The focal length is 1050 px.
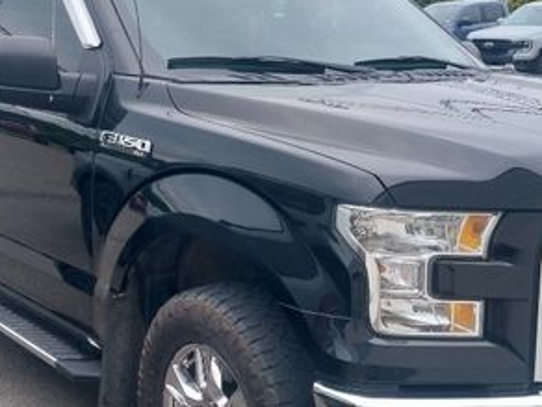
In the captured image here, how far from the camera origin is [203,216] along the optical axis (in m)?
3.07

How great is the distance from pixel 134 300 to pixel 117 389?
1.03 ft

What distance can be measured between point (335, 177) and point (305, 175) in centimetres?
10

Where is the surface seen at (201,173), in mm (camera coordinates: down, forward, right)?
(-90, 3167, -210)

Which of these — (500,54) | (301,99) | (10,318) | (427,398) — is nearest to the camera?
(427,398)

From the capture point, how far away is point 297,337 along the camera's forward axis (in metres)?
2.89

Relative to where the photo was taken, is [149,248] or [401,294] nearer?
[401,294]

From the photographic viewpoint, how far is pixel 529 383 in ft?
8.81

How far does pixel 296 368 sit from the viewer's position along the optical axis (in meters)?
2.84

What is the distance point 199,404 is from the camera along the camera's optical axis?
3.16m

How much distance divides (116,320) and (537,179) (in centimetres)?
159

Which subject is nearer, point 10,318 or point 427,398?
point 427,398

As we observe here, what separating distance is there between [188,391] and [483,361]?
38.1 inches

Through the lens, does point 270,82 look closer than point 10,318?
Yes

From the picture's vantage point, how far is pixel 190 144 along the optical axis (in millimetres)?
3203

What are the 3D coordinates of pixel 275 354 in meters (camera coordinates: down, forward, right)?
(0.41, 2.85, 0.01)

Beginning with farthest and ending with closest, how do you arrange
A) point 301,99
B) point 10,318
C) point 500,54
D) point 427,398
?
point 500,54 → point 10,318 → point 301,99 → point 427,398

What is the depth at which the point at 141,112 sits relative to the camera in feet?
11.3

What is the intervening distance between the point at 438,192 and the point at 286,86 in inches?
40.5

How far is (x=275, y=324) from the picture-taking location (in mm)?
2908

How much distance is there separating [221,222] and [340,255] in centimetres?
45

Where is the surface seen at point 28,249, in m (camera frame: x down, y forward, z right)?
(0.18, 4.08, -0.94)

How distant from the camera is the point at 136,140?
11.1ft
